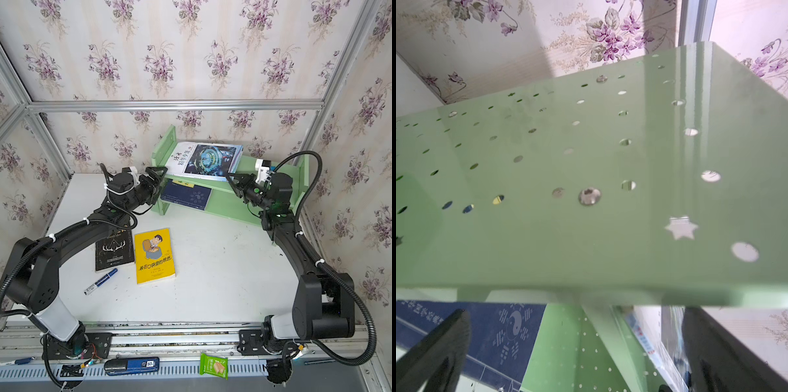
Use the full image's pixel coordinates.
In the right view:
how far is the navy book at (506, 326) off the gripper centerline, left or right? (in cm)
Maybe 7 cm left.
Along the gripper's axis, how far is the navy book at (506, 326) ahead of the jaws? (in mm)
Estimated 74 mm.
